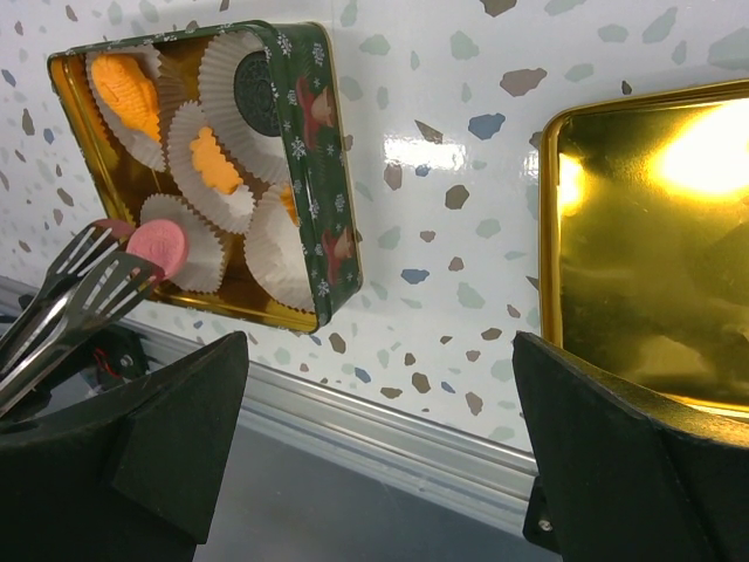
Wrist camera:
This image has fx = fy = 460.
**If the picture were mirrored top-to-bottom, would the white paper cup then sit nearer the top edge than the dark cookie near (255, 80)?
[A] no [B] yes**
[B]

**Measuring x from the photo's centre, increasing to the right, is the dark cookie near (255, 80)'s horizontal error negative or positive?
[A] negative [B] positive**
[A]

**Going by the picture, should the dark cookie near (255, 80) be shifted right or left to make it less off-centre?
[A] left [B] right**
[B]

